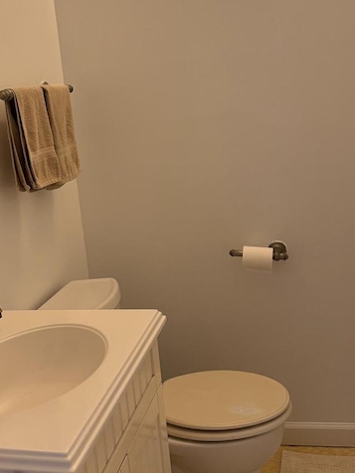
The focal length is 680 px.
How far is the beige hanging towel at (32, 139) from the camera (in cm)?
200.6
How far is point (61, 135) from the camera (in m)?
2.215
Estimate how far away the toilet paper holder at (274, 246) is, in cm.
241.8
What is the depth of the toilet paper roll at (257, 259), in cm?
236.5
